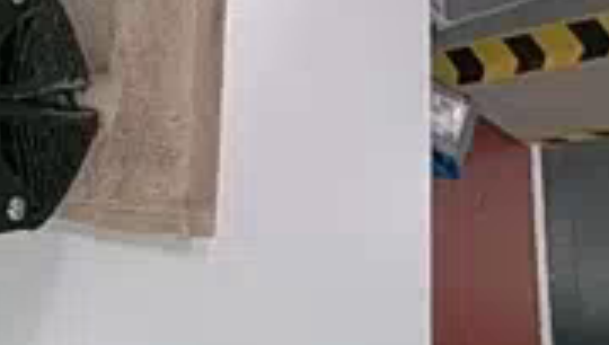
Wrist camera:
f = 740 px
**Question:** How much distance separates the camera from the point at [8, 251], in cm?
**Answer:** 21.2cm

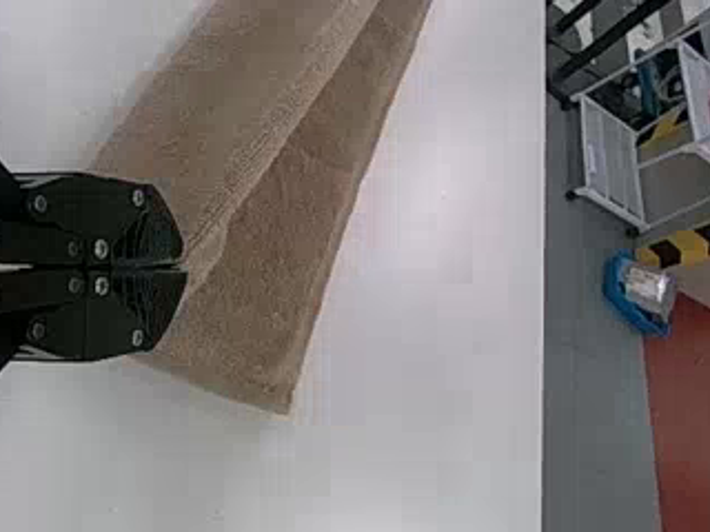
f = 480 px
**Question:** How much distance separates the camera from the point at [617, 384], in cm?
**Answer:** 180.0cm

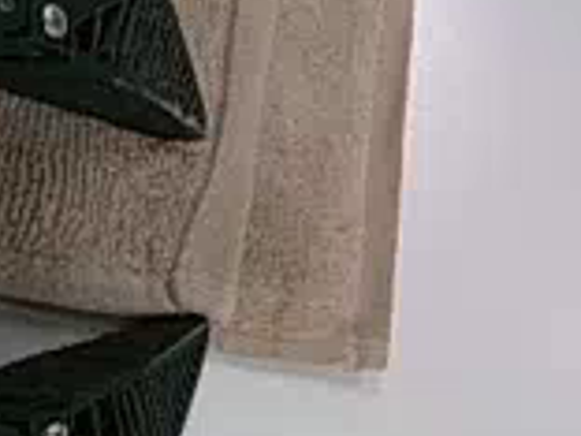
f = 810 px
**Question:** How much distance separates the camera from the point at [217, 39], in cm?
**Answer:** 23.2cm

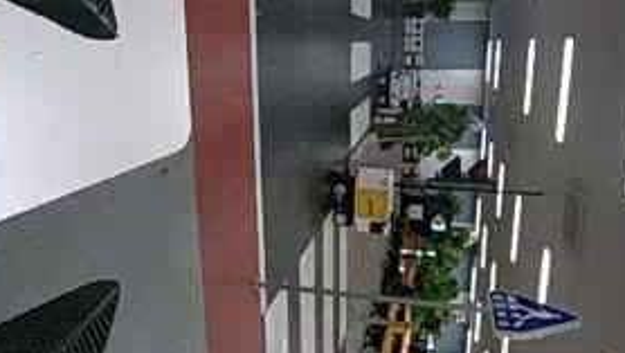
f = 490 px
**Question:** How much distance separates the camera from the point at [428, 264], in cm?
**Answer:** 1163.8cm

